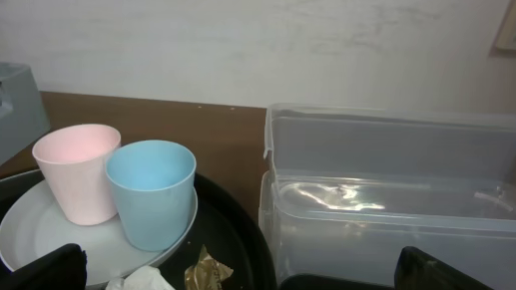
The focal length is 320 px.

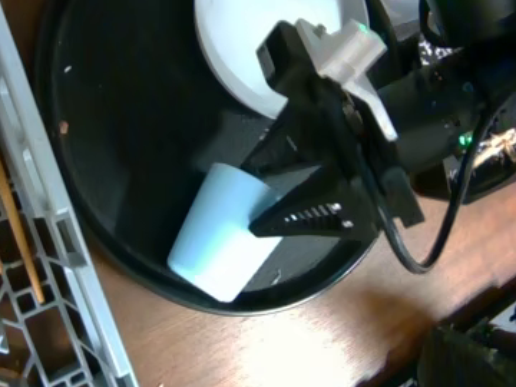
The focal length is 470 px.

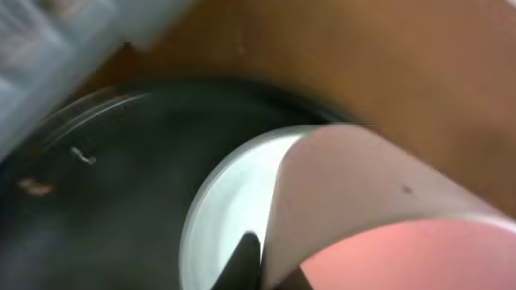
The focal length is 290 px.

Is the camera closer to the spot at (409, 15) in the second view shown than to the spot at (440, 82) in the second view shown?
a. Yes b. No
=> b. No
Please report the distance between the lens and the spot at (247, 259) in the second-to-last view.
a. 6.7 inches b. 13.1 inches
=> b. 13.1 inches
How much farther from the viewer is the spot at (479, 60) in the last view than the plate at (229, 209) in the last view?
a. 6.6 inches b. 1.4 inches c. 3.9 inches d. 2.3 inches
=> d. 2.3 inches
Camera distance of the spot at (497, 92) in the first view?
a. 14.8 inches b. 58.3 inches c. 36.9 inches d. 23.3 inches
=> d. 23.3 inches
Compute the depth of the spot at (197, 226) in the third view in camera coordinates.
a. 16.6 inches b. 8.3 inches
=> b. 8.3 inches
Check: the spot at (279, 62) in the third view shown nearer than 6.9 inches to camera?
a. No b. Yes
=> a. No
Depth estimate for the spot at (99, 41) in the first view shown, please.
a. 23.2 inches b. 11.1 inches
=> a. 23.2 inches
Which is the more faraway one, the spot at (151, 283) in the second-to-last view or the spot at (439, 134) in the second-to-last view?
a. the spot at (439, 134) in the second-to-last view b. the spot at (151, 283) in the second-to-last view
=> b. the spot at (151, 283) in the second-to-last view
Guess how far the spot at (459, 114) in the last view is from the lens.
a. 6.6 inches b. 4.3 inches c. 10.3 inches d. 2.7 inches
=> c. 10.3 inches
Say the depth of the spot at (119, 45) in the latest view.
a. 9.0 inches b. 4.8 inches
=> a. 9.0 inches
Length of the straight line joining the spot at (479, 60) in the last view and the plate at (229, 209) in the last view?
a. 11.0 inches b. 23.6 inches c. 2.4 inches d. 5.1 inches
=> a. 11.0 inches
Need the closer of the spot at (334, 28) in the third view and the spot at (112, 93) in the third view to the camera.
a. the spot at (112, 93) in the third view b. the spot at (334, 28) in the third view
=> a. the spot at (112, 93) in the third view
